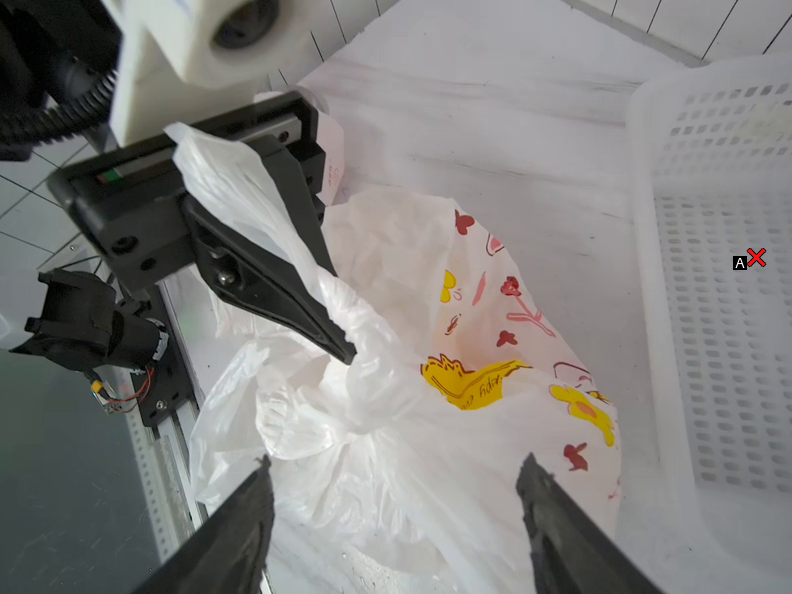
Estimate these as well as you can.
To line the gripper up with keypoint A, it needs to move thirty-five centimetres right.
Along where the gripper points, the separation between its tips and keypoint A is twenty-five centimetres.
